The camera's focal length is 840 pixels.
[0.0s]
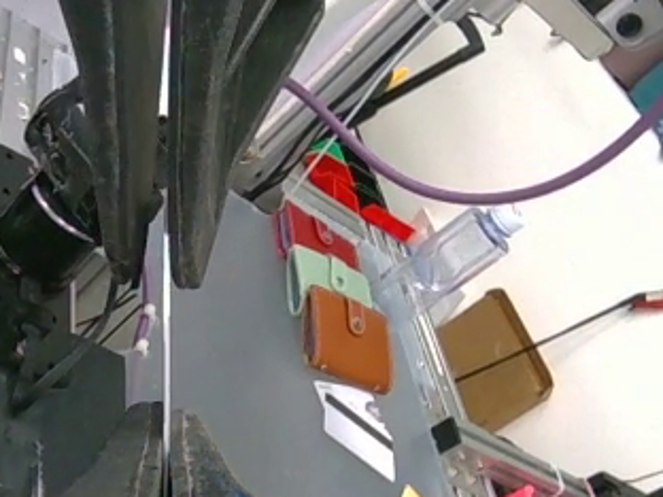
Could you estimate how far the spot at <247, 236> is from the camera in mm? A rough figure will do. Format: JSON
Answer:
{"result_mm": 806}
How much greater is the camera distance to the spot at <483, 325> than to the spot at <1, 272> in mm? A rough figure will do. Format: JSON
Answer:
{"result_mm": 2340}
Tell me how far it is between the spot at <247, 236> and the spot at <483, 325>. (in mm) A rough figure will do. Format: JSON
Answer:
{"result_mm": 2139}
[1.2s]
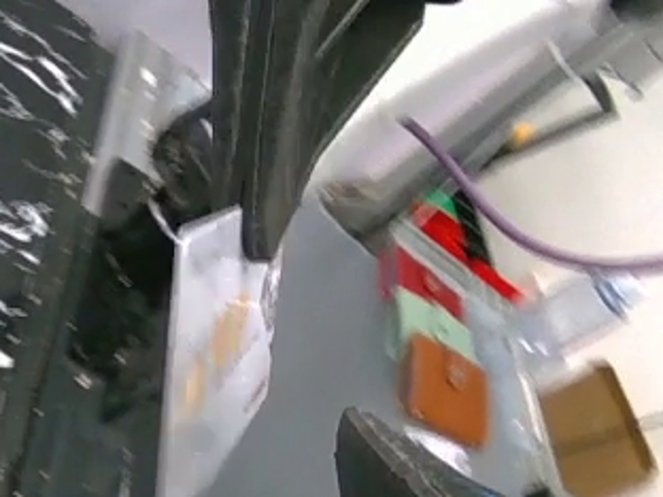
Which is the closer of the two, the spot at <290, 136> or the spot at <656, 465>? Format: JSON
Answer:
{"result": "spot at <290, 136>"}
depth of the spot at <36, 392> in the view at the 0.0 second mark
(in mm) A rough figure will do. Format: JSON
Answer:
{"result_mm": 463}
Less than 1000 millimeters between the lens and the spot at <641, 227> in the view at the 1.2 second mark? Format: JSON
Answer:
{"result": false}
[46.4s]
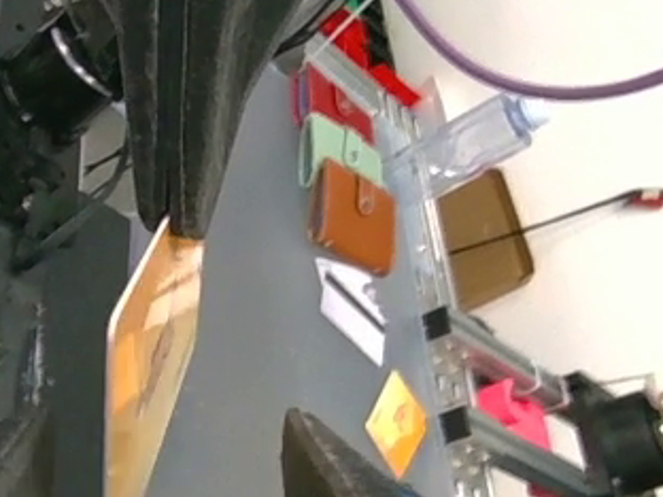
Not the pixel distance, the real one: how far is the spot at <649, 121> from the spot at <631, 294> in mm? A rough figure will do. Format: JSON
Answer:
{"result_mm": 531}
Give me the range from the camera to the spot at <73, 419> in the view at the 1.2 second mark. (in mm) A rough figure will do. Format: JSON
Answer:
{"result_mm": 456}
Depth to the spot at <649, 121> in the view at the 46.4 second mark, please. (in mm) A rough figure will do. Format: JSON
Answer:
{"result_mm": 2700}
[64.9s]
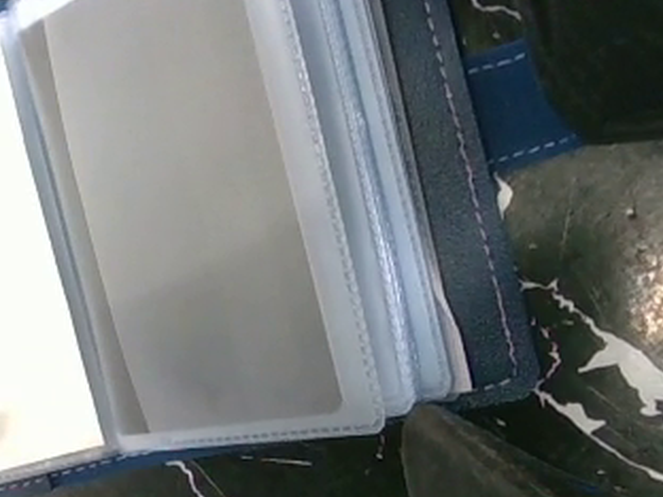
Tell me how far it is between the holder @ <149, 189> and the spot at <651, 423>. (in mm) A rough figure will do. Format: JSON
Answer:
{"result_mm": 101}
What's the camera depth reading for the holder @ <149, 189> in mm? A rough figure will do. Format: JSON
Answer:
{"result_mm": 154}
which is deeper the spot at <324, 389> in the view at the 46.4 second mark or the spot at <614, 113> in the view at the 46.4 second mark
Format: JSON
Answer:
{"result": "spot at <614, 113> in the view at the 46.4 second mark"}
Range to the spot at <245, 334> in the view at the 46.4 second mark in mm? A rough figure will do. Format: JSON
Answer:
{"result_mm": 601}
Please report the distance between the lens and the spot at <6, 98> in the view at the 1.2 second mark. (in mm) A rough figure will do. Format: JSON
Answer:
{"result_mm": 575}
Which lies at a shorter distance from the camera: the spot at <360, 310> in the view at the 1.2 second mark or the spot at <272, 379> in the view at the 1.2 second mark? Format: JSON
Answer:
{"result": "spot at <272, 379> in the view at the 1.2 second mark"}
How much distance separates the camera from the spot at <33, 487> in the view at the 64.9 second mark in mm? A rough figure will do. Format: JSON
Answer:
{"result_mm": 179}
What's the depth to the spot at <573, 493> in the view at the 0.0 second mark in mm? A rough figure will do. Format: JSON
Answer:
{"result_mm": 962}
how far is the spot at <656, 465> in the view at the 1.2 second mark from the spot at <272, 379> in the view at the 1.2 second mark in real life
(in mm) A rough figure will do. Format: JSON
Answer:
{"result_mm": 2193}
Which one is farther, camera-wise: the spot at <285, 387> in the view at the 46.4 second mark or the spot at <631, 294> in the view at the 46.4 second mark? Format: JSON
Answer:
{"result": "spot at <631, 294> in the view at the 46.4 second mark"}
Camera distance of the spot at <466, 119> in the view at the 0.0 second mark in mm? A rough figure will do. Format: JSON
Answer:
{"result_mm": 3248}
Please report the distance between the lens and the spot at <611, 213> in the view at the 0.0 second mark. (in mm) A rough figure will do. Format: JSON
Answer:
{"result_mm": 2797}
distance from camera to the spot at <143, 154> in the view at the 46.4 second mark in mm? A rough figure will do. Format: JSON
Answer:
{"result_mm": 136}
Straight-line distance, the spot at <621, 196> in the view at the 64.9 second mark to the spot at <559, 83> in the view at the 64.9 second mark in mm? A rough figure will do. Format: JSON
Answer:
{"result_mm": 39}
